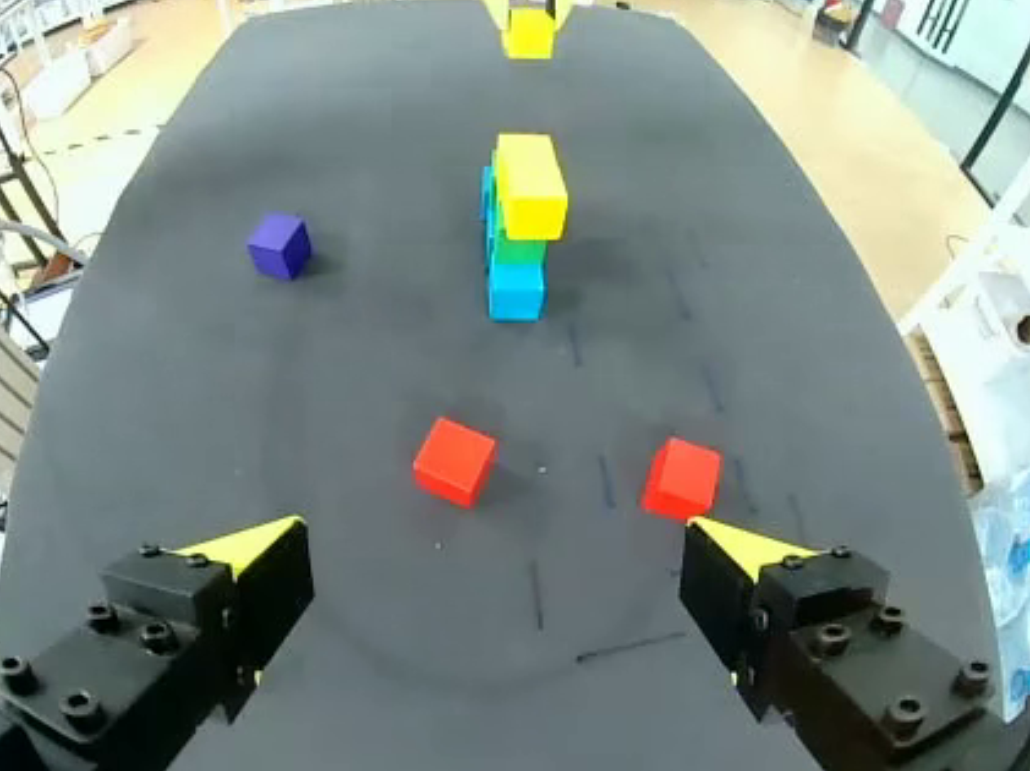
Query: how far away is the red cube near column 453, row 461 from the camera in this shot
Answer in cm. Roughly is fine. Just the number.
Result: 24
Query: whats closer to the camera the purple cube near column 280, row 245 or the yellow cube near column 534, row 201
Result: yellow cube
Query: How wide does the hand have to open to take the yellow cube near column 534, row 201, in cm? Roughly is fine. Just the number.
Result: 3
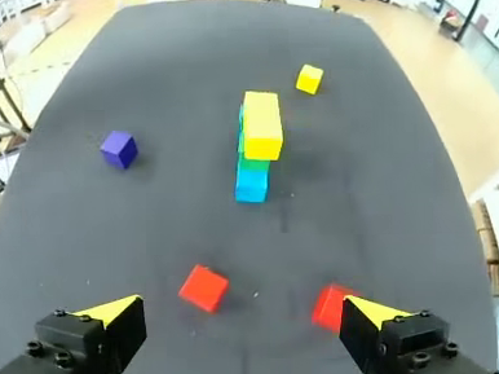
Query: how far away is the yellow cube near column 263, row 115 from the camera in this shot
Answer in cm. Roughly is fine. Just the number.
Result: 23
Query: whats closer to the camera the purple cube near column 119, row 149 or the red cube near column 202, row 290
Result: red cube
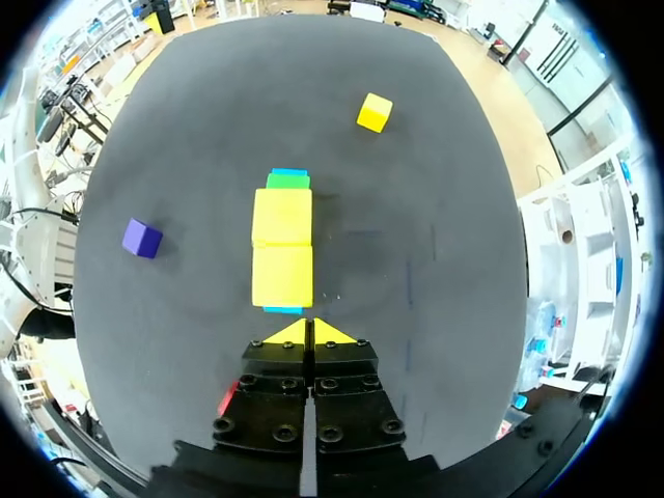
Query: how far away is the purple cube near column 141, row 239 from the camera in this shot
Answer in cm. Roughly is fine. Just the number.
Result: 16
